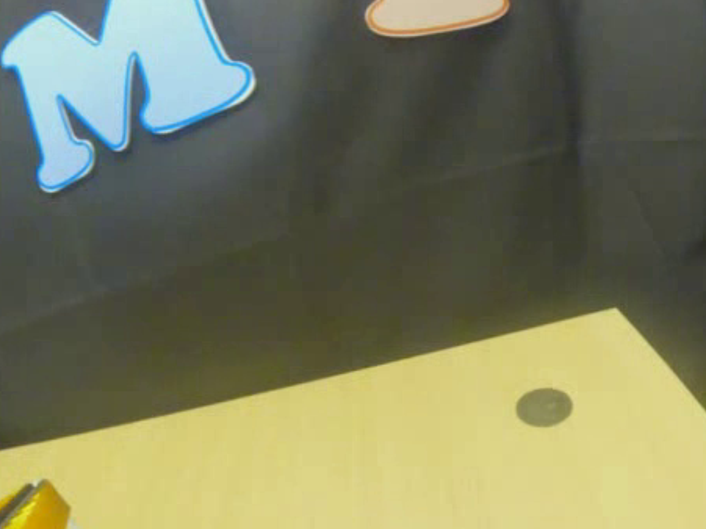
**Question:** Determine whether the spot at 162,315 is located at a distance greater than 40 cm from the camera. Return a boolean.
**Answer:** true

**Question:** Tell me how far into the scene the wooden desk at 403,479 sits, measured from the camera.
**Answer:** around 41.3 cm

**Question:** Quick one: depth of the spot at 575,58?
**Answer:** around 51.8 cm

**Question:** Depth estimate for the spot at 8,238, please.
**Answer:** around 65.2 cm

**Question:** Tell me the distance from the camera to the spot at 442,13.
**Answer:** around 50.1 cm

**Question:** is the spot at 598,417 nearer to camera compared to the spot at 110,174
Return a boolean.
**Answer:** true

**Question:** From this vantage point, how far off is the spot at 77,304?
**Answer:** around 66.1 cm

